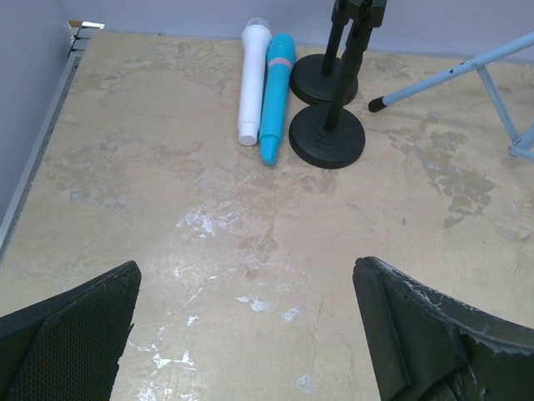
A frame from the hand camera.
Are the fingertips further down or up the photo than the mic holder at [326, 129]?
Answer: down
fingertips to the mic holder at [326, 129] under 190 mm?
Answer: no
